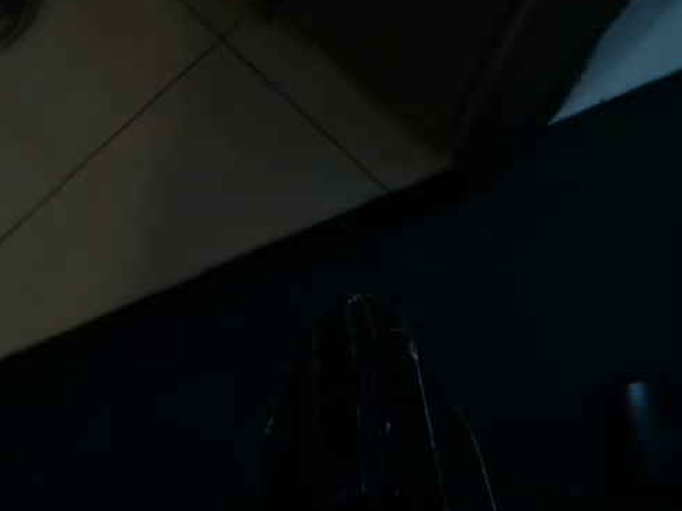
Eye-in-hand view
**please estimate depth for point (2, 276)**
Looks like 71.6cm.

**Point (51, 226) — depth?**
Maybe 73.3cm.

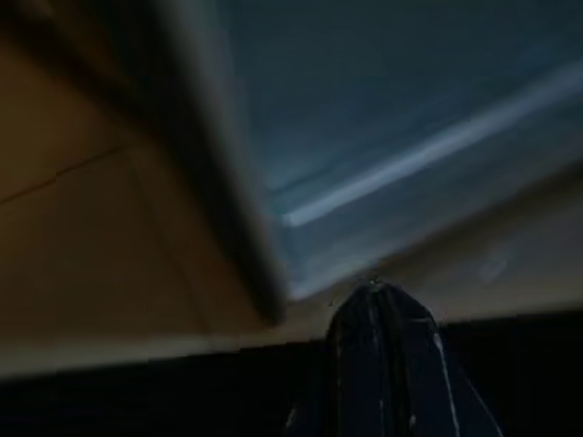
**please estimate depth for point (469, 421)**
Looks like 7.1cm.

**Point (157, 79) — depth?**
Maybe 21.0cm.

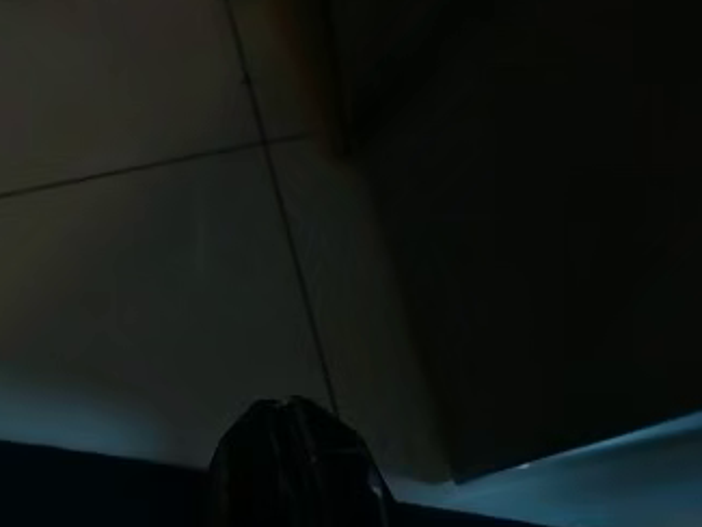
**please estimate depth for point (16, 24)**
Looks like 76.9cm.

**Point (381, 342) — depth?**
Maybe 71.2cm.

